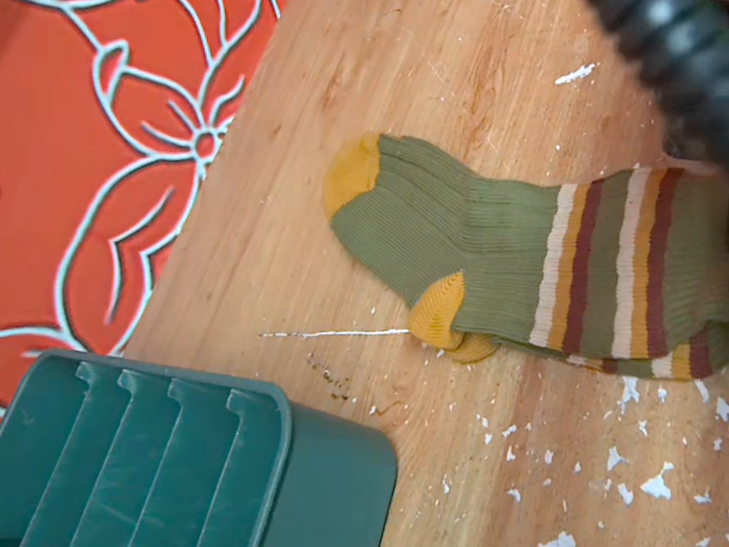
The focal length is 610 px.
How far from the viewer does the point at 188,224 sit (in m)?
0.67

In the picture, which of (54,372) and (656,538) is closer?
(656,538)

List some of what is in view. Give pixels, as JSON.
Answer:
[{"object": "green divided tray", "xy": [209, 522]}]

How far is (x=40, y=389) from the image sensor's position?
52.7cm

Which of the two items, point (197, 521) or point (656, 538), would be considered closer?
point (656, 538)

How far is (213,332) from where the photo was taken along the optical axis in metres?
0.56

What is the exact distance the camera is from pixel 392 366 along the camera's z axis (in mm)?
394

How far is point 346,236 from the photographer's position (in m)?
0.46

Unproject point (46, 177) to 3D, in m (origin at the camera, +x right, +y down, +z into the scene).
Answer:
(-0.254, -0.080, 0.637)

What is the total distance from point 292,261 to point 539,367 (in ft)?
0.83

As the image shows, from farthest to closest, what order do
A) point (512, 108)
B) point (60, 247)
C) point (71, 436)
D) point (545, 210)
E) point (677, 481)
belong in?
point (60, 247) → point (71, 436) → point (512, 108) → point (545, 210) → point (677, 481)

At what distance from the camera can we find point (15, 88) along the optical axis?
0.62m

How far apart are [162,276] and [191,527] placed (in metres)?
0.30

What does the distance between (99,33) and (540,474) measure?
555mm

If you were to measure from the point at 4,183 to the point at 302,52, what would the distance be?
25.9 centimetres

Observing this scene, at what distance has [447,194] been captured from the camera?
0.41 meters

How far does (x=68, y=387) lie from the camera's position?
52.4cm

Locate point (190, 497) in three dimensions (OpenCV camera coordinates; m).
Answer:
(-0.088, 0.116, 0.401)
